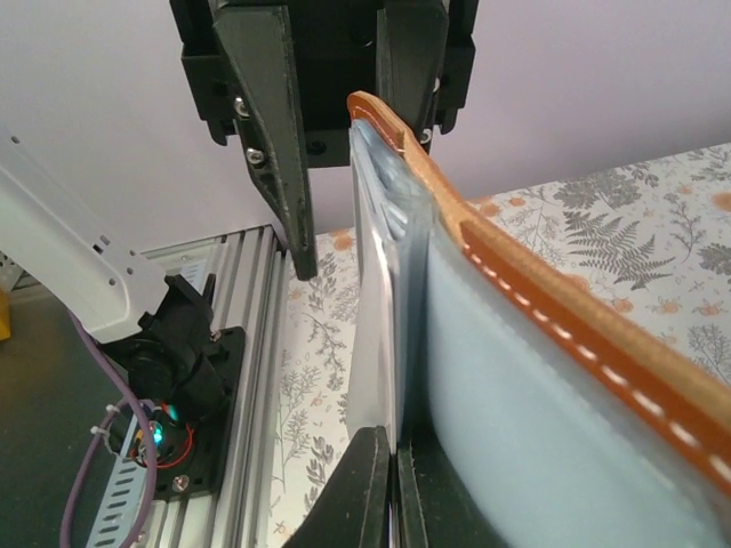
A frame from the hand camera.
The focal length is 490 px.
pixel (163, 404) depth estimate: 47.1 centimeters
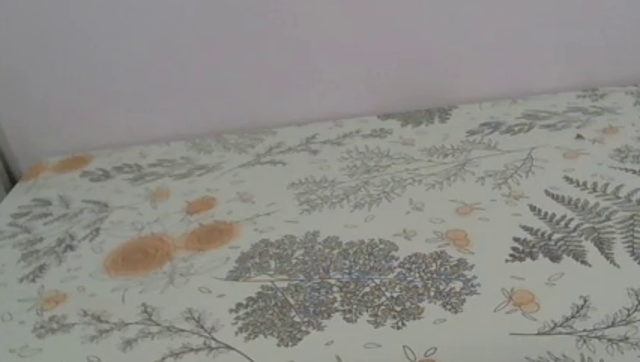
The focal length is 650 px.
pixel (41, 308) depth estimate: 34.4 centimeters
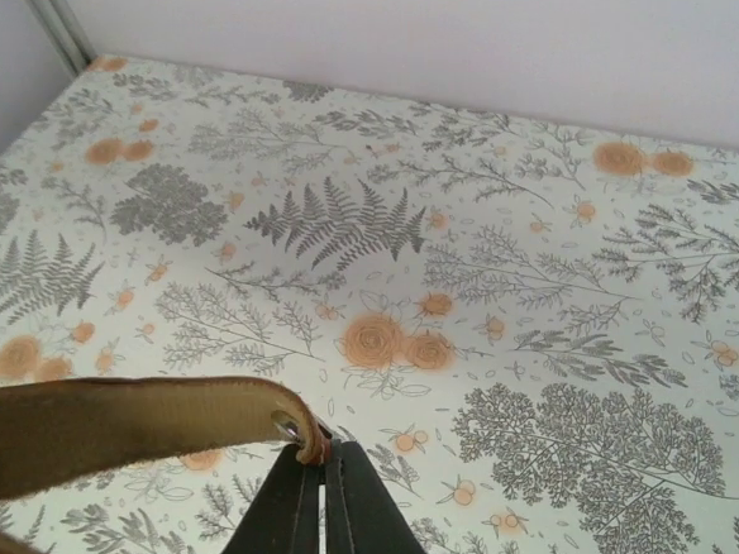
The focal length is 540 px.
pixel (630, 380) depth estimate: 36.9 centimeters
